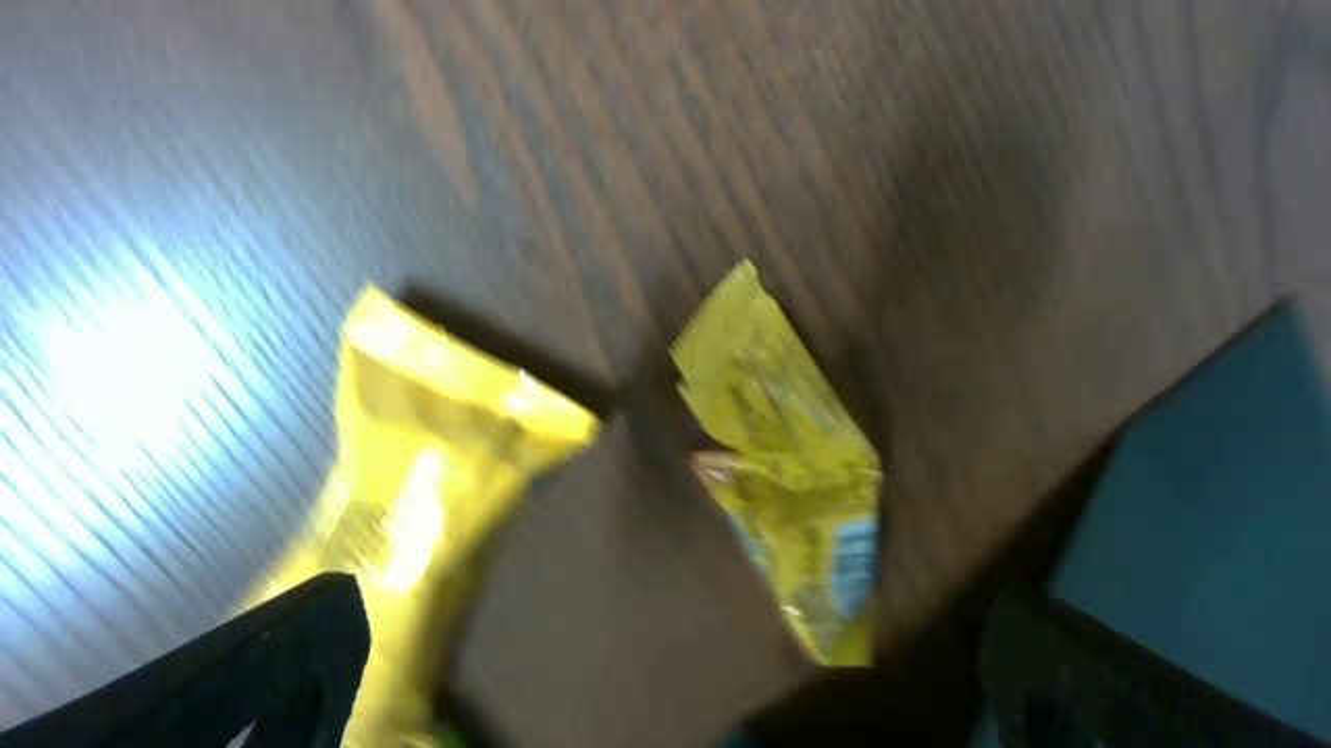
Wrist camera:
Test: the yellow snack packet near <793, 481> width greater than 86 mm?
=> no
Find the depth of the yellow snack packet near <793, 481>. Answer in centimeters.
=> 18.6
